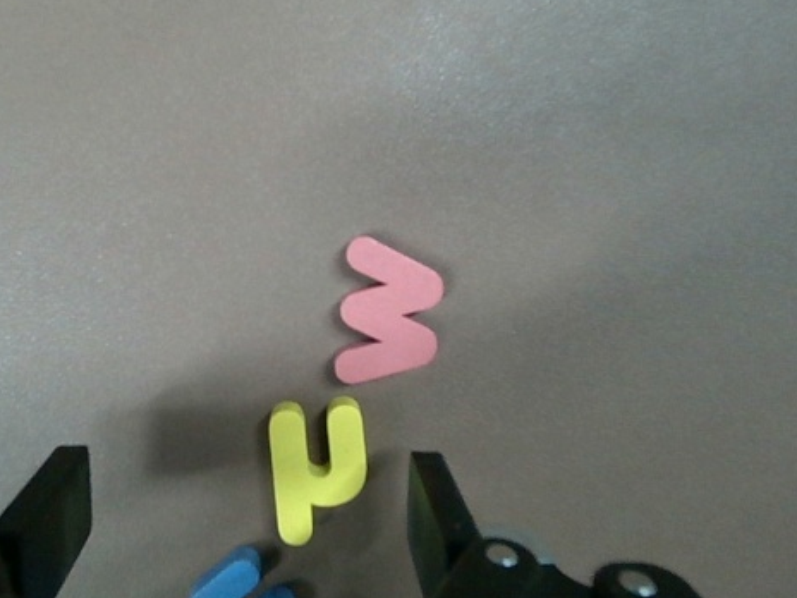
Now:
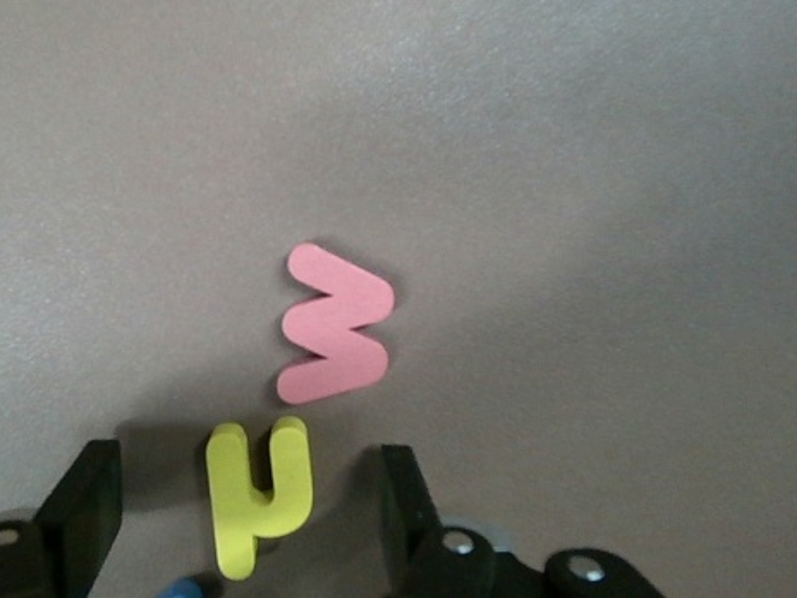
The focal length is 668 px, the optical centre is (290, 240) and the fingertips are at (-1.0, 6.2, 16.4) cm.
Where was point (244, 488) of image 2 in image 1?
[303, 461]
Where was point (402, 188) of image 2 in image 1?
[450, 187]
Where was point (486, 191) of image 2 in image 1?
[527, 191]
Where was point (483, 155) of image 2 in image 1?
[524, 157]
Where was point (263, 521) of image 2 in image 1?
[321, 492]
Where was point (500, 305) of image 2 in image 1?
[539, 295]
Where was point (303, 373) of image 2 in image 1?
[358, 356]
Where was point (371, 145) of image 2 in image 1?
[422, 147]
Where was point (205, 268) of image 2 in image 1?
[267, 259]
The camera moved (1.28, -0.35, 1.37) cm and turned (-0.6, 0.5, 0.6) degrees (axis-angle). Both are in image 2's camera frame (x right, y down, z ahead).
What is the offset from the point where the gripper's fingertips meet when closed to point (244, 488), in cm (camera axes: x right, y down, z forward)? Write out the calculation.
Match in image 1: (303, 461)
Lens distortion: small
Without the rotation = (303, 461) rotated by (0.6, -0.5, -0.6) degrees = (299, 453)
Parallax in x = 299 − 244 = 55 px
Pixels from centre = 299 − 290 = 9 px
Depth = (focal length × move right − pixels from centre × move ahead) ÷ parallax = (668 × 1.28 − 9 × 1.37) ÷ 55 = (855.04 − 12.33) ÷ 55 = 842.71 ÷ 55 = 15.3 cm
Right of the camera = (x − centre x) × depth ÷ focal length = (244 − 290) × 15.3 ÷ 668 = -1.1 cm
Down from the camera = (y − centre y) × depth ÷ focal length = (488 − 240) × 15.3 ÷ 668 = 5.7 cm
Offset = (right, down, depth) − fingertips = (-1.1, 5.7, 15.3) − (-1.0, 6.2, 16.4) = (-0.1, -0.5, -1.1) cm
Between the fingers? yes
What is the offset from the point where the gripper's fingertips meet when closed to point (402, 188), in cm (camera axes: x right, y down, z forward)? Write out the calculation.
Match in image 1: (450, 187)
Lens distortion: small
Without the rotation = (450, 187) rotated by (0.6, -0.5, -0.6) degrees = (443, 178)
Parallax in x = 443 − 402 = 41 px
Pixels from centre = 443 − 290 = 153 px
Depth = (focal length × move right − pixels from centre × move ahead) ÷ parallax = (668 × 1.28 − 153 × 1.37) ÷ 41 = (855.04 − 209.61) ÷ 41 = 645.43 ÷ 41 = 15.7 cm
Right of the camera = (x − centre x) × depth ÷ focal length = (402 − 290) × 15.7 ÷ 668 = 2.6 cm
Down from the camera = (y − centre y) × depth ÷ focal length = (188 − 240) × 15.7 ÷ 668 = -1.2 cm
Offset = (right, down, depth) − fingertips = (2.6, -1.2, 15.7) − (-1.0, 6.2, 16.4) = (3.6, -7.4, -0.7) cm
Between the fingers? no
